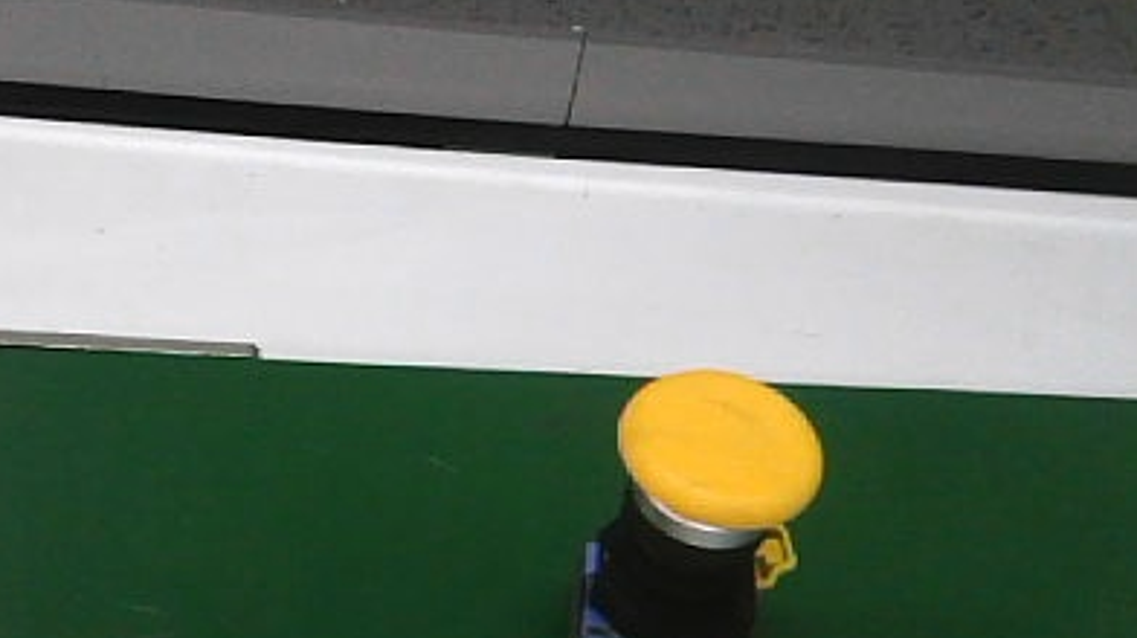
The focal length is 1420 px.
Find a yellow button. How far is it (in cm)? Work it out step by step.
Position in the image: (720, 448)
Edges: (619, 448), (819, 448)
Size in the image = 819 − 619 = 200 px
Actual size ≈ 3.8 cm
Depth = focal length × actual size ÷ size in the image = 1420 × 3.8 ÷ 200 = 27.0 cm
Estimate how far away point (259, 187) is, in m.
0.527
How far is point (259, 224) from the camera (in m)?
0.514
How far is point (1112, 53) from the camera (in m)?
0.512
